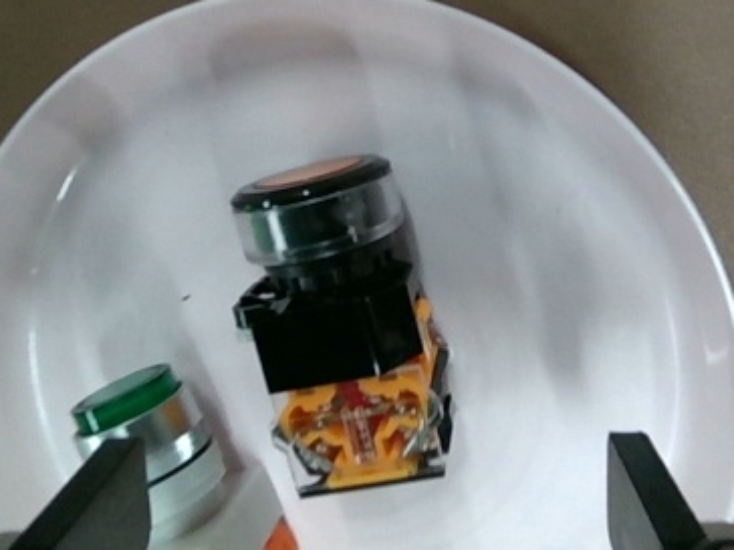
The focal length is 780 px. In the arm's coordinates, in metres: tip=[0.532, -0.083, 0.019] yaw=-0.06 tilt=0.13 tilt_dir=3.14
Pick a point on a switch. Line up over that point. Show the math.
Switch: at (337, 327)
Where the gripper would land: (376, 448)
Offset right in the image ≈ -0.008 m
Offset up in the image ≈ 0.027 m
Image right, in the arm's axes = (cos(yaw), sin(yaw)) = (cos(-0.06), sin(-0.06)) = (0.998, -0.060)
Image up, in the arm's axes = (-sin(yaw), cos(yaw)) = (0.060, 0.998)
Move = offset right × image right + offset up × image up = -0.008 × (0.998, -0.060) + 0.027 × (0.060, 0.998) = (-0.006, 0.027) m
Target = tip + move = (0.532, -0.083) + (-0.006, 0.027) = (0.526, -0.056) m
Length of the move = √((-0.006)² + 0.027²) = 0.028 m
Lined up already (within 0.02 m)? 0.028 ≥ 0.02, so no
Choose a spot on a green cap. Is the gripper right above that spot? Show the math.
Green cap: at (130, 395)
Where the gripper would land: (376, 448)
Offset right in the image ≈ -0.056 m
Offset up in the image ≈ 0.009 m
Image right, in the arm's axes = (cos(yaw), sin(yaw)) = (cos(-0.06), sin(-0.06)) = (0.998, -0.060)
Image up, in the arm's axes = (-sin(yaw), cos(yaw)) = (0.060, 0.998)
Move = offset right × image right + offset up × image up = -0.056 × (0.998, -0.060) + 0.009 × (0.060, 0.998) = (-0.055, 0.012) m
Target = tip + move = (0.532, -0.083) + (-0.055, 0.012) = (0.477, -0.071) m
Length of the move = √((-0.055)² + 0.012²) = 0.056 m
Lined up (within 0.02 m)? 0.056 ≥ 0.02, so no
